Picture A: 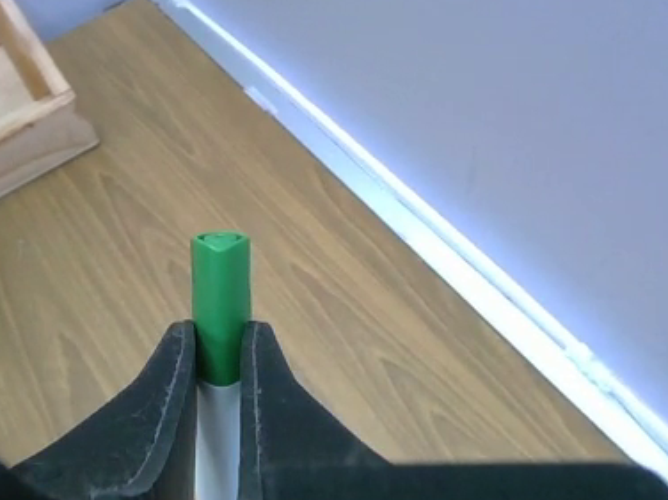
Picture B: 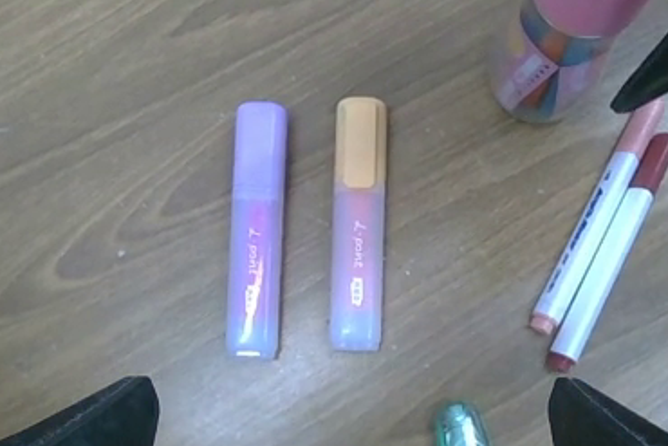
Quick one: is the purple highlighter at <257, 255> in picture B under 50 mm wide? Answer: Yep.
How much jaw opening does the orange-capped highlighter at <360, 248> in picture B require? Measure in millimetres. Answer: ~23 mm.
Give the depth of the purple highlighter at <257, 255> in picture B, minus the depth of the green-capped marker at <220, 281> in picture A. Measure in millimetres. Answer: 184 mm.
